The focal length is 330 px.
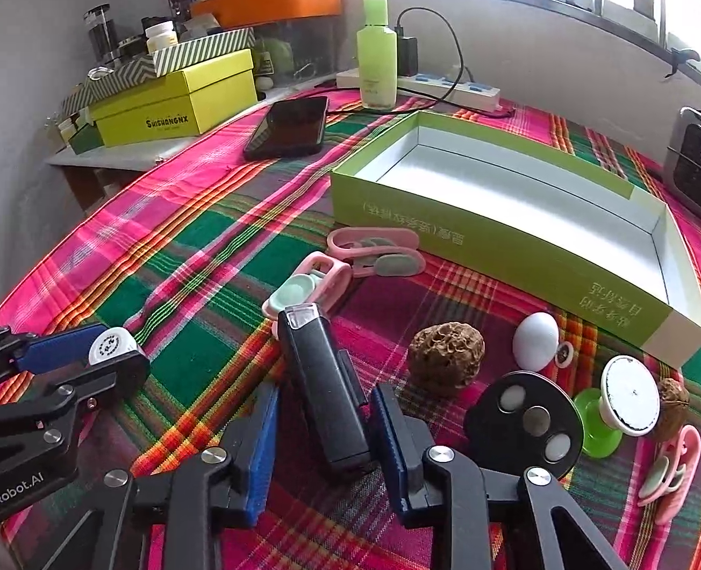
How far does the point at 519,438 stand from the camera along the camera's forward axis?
0.096 meters

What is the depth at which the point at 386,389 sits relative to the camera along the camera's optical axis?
0.105 meters

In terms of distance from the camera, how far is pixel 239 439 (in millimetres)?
80

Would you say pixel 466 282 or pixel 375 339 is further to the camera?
pixel 466 282

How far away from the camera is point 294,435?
11.7 centimetres

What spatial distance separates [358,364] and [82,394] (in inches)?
4.65

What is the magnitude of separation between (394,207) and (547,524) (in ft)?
0.512

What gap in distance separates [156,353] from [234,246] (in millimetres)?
84

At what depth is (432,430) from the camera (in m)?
0.116

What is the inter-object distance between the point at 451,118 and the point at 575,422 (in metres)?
0.249

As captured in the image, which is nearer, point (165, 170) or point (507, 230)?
point (507, 230)

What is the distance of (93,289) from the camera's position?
0.603 ft

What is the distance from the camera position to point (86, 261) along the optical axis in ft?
0.672

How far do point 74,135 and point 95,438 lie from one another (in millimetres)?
701

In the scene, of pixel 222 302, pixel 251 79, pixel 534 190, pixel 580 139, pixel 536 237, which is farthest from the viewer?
pixel 251 79

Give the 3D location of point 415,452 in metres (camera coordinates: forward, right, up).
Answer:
(0.076, 0.017, -0.042)

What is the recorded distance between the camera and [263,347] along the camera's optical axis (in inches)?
5.74

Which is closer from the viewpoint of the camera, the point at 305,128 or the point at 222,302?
the point at 222,302

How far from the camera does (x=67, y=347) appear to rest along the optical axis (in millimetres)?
122

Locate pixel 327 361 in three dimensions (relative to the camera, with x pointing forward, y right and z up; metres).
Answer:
(0.111, -0.008, -0.026)

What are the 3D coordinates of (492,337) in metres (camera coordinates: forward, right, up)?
(0.144, 0.067, -0.023)

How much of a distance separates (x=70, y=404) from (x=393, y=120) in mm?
382

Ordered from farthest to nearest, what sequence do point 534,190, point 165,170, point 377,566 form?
point 165,170
point 534,190
point 377,566
